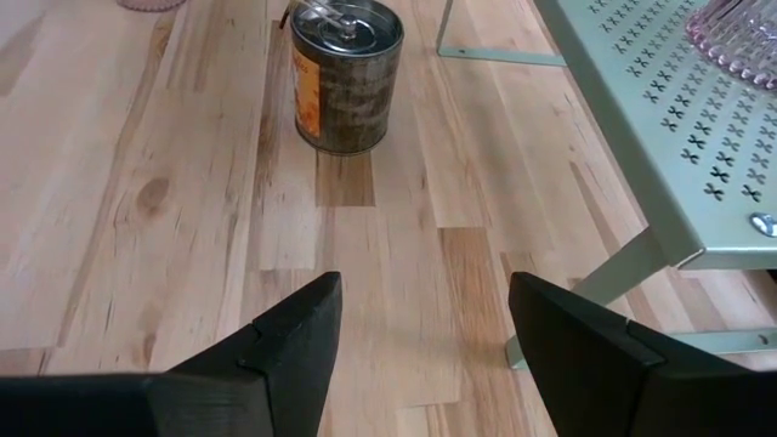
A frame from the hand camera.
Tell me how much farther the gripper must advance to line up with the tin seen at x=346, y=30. around 7.4 inches
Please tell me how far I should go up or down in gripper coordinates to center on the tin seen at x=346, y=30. 3.2 inches up
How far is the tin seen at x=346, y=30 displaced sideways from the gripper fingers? 1.7 inches left
